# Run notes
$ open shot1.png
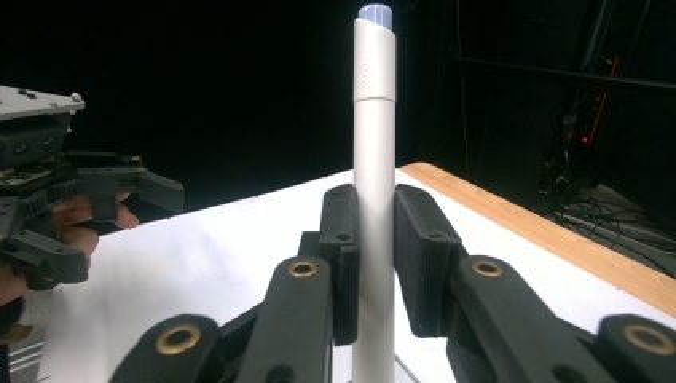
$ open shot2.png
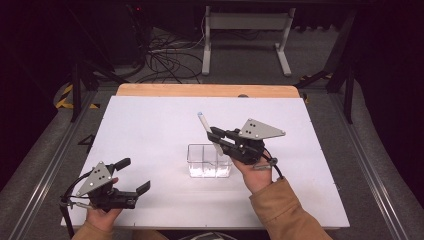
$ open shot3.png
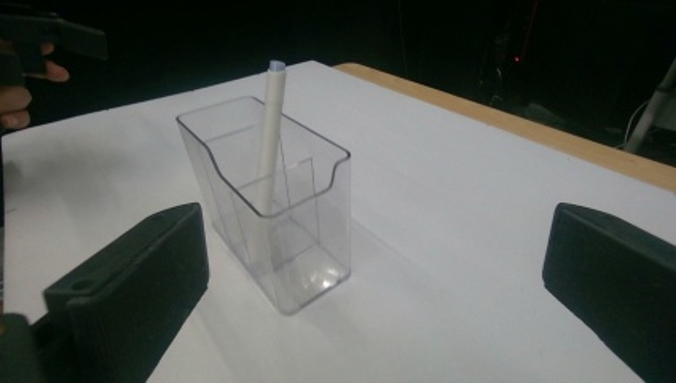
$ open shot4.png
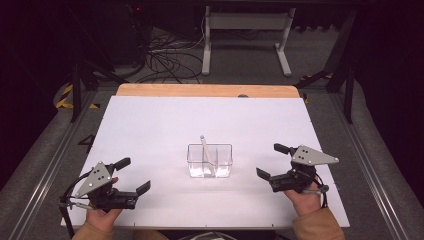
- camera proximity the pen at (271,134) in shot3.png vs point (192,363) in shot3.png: point (192,363) in shot3.png
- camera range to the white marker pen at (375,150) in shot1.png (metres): 0.088
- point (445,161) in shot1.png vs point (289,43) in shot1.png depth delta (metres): 0.620
